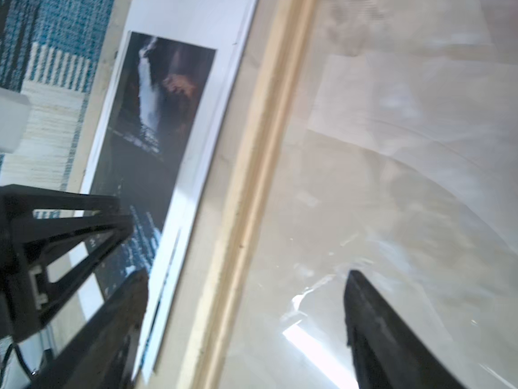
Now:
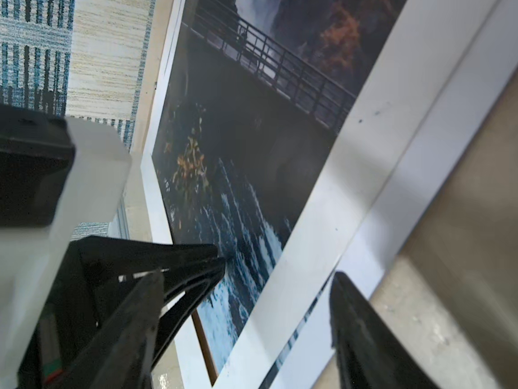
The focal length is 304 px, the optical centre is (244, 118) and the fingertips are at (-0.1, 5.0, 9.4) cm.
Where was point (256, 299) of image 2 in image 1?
[152, 262]
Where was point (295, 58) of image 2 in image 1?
[166, 142]
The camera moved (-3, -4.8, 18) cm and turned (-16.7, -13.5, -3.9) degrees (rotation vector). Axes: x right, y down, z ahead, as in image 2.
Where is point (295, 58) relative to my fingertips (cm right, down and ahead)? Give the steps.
In image 1: (166, 142)
Lens distortion: small
With the camera's turn undone = (166, 142) rotated by (16.7, 13.5, 3.9) degrees = (240, 50)
Disparity in x = 240 − 295 = -55 px
Pixels from centre = 240 − 244 = -4 px
Depth = (focal length × move right − pixels from centre × move ahead) ÷ disparity = (304 × (-3) − (-4) × 18) ÷ (-55) = (-912 − (-72)) ÷ (-55) = -840 ÷ (-55) = 15.3 cm
Right of the camera ≈ 2.5 cm
Down from the camera ≈ -2.8 cm
From the fingertips = (right, down, depth) − fingertips = (2.5, -2.8, 15.3) − (-0.1, 5.0, 9.4) = (2.6, -7.8, 5.9) cm
Would the fingertips close on that exact spot? no
